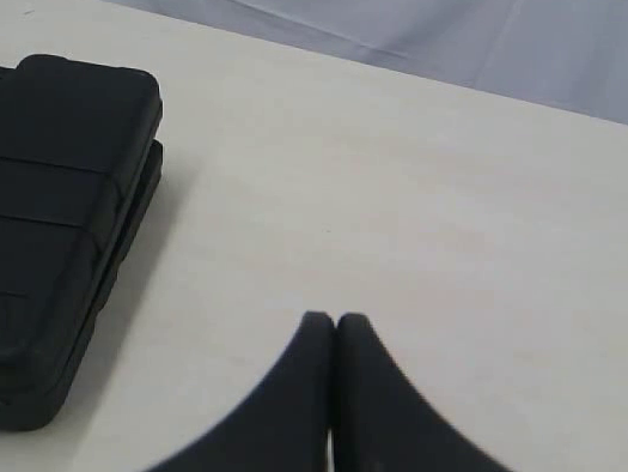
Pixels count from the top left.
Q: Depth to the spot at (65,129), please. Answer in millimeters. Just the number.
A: 330
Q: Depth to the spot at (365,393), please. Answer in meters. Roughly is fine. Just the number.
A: 0.09
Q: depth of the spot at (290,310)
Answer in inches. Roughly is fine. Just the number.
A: 14
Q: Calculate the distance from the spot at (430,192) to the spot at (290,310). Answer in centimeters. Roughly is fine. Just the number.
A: 18
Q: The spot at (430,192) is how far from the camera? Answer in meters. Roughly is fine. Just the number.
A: 0.47
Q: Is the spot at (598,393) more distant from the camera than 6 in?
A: yes
